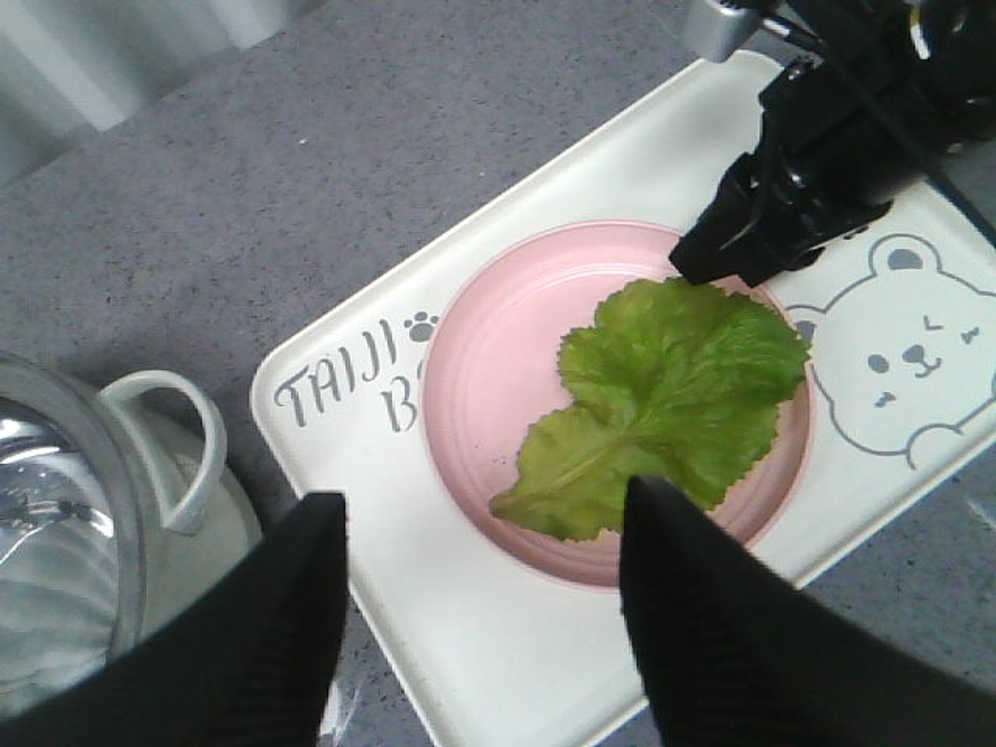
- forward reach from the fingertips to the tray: 188 millimeters.
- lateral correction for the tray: Right.
